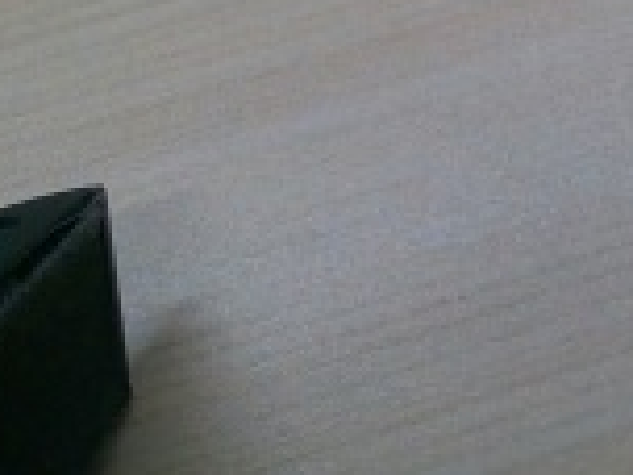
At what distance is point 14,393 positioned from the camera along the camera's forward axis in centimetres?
7.7

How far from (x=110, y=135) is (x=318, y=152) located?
0.090 ft

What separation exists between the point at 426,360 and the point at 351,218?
0.02 m

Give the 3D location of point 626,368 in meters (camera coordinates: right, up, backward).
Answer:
(0.035, -0.015, -0.099)

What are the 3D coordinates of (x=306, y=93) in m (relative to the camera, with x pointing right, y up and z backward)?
(-0.001, 0.019, -0.119)

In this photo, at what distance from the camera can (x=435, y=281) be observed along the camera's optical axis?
0.351ft

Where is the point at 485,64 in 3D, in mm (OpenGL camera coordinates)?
(22, 23, -116)

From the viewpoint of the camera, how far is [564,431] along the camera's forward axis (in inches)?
3.86

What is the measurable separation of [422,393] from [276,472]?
1.8 centimetres

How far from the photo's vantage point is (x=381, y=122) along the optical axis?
4.56 inches

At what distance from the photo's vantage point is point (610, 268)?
0.340 ft

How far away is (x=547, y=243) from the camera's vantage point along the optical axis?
0.348 feet

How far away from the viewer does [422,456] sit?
10.0 cm

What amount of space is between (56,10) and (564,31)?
0.07 m

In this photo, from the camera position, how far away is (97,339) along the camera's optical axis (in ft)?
0.29

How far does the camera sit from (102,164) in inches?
4.73
